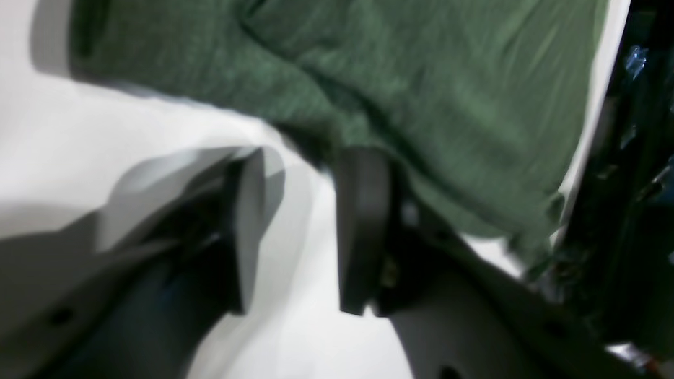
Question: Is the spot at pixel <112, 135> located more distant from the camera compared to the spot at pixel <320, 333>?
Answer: No

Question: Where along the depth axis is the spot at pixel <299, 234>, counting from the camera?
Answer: Depth: 5.7 inches.

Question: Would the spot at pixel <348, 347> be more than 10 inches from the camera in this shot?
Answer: No

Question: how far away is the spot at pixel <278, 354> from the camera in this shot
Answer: It's 5.9 inches away.

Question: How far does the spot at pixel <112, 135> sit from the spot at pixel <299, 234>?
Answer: They're about 2.9 inches apart.

